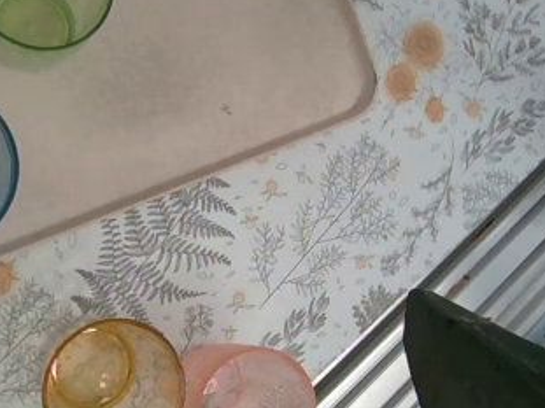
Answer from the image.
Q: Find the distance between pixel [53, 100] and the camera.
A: Maybe 46.3 centimeters.
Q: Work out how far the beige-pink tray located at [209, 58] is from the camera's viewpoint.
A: Close to 51.4 centimeters.
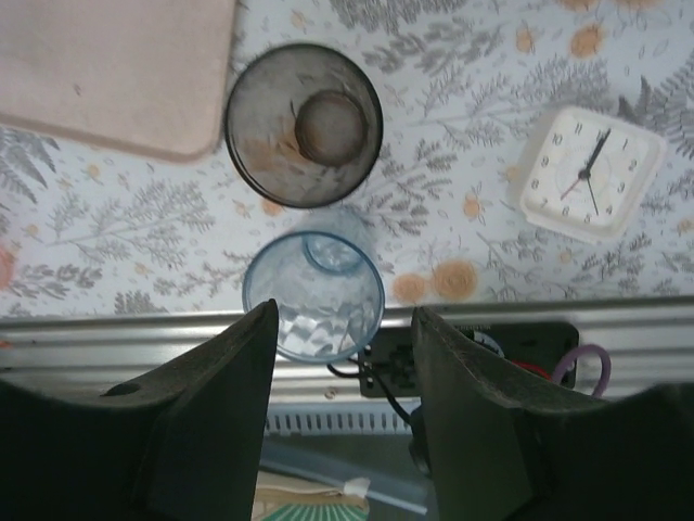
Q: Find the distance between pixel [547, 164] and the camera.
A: Maybe 32.3 centimeters.
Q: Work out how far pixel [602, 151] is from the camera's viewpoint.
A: Close to 31.3 centimeters.
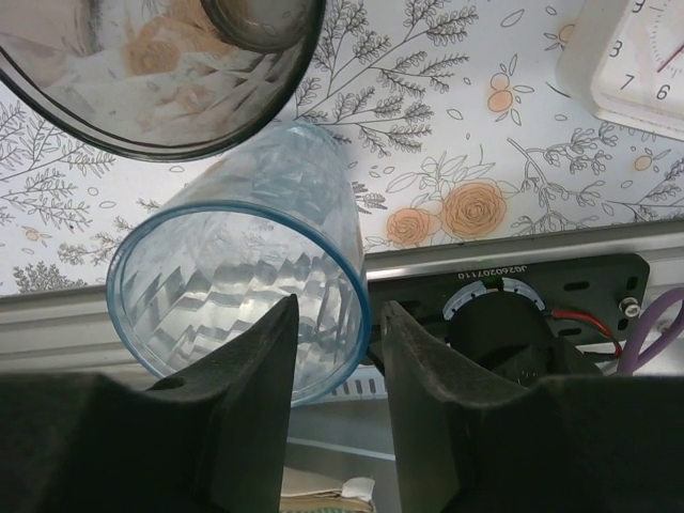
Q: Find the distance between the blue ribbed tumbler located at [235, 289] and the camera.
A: Maybe 18.2 centimeters.
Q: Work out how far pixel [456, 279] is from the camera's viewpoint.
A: Close to 28.1 centimeters.
